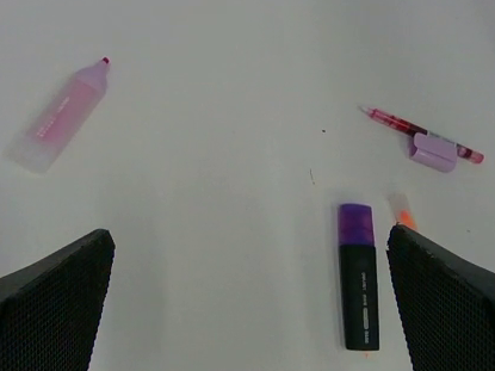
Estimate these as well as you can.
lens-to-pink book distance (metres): Pink book not found
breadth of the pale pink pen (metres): 0.029
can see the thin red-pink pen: True
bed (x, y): Not in view
